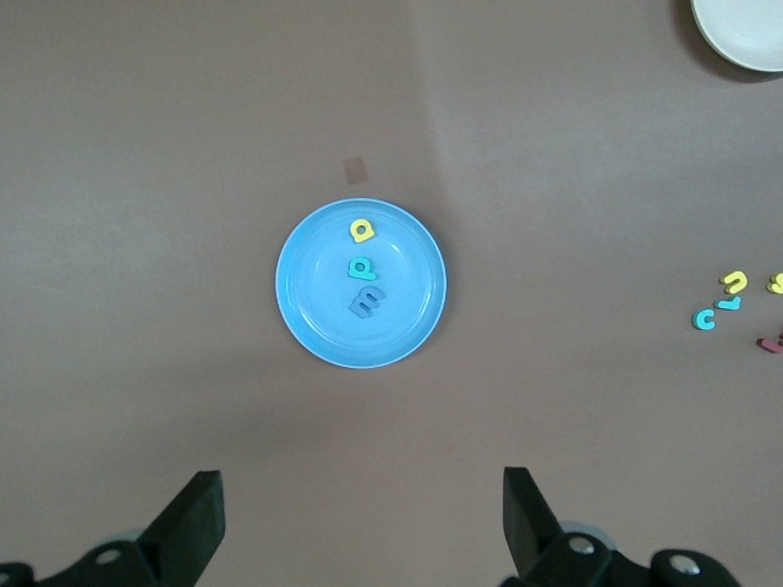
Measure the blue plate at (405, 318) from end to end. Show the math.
Physical span ~ 19.8 cm
Endpoints: (275, 283), (447, 283)
Span in pixels = 447 - 275 = 172 px
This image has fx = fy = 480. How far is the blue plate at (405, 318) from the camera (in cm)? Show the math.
Depth = focal length * physical span / span in pixels = 480 * 19.8 / 172 = 55.3 cm
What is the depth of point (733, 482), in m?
0.595
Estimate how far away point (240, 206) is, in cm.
56.1
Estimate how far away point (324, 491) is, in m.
0.599
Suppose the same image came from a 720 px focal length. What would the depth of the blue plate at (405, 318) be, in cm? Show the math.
Depth = focal length * physical span / span in pixels = 720 * 19.8 / 172 = 82.9 cm
